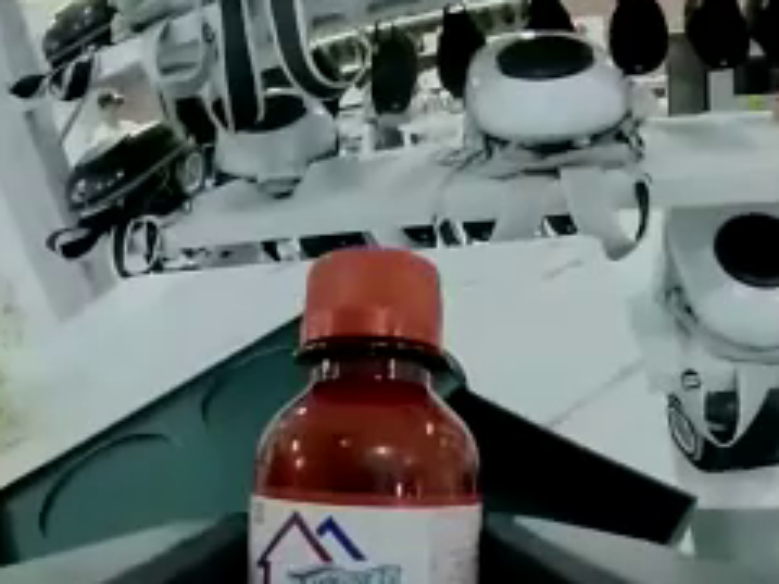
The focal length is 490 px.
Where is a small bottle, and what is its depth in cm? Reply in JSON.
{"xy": [369, 474], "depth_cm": 9.3}
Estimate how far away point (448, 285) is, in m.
0.51
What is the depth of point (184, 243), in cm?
114.4
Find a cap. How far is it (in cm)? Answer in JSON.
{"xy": [363, 295], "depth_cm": 10.7}
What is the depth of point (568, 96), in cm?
75.5
